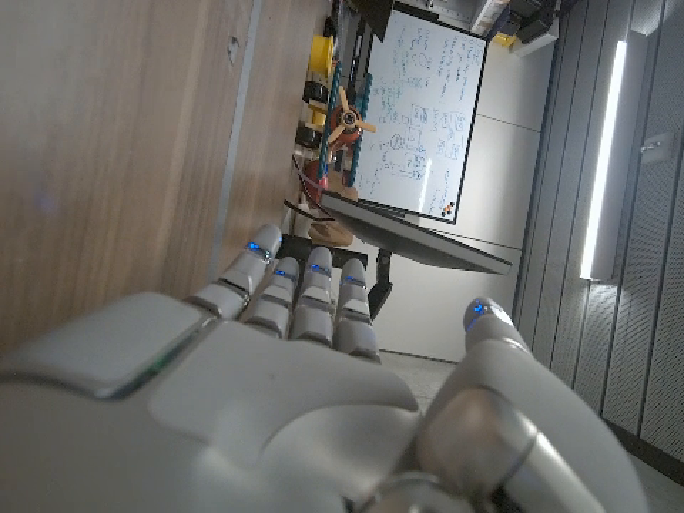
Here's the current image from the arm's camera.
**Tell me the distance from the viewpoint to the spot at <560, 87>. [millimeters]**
About 2118 millimeters from the camera.

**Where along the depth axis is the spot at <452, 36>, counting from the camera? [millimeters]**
Roughly 1983 millimeters.

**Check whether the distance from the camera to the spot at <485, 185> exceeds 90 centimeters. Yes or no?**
Yes

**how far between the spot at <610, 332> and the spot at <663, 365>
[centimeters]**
~27.1 centimeters

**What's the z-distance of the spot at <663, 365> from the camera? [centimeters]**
About 117.1 centimeters from the camera.

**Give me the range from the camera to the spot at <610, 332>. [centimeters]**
Its depth is about 143.3 centimeters.

